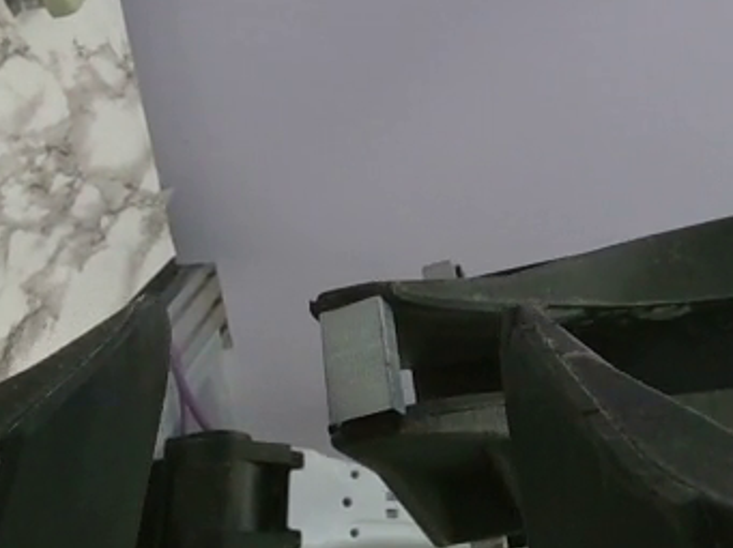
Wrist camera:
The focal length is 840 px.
1. how far away is the spot at pixel <600, 364> from the camera in this shot
In cm, please. A rough figure will do. Write numbers in words.
eleven centimetres
2. Seen from the camera, which is farther off, the spot at pixel <357, 534> or the spot at pixel <291, 231>?
the spot at pixel <291, 231>
3. Out of the spot at pixel <461, 486> and the spot at pixel <82, 353>, which one is the farther away?
the spot at pixel <461, 486>
